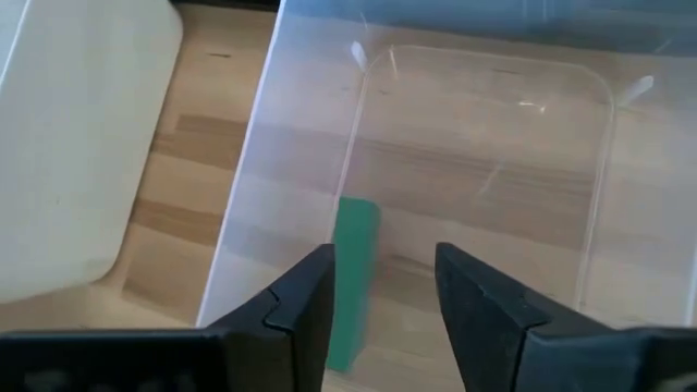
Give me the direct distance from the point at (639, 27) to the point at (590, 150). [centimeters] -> 5.7 cm
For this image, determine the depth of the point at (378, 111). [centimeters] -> 18.8 cm
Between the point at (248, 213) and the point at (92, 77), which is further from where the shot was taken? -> the point at (92, 77)
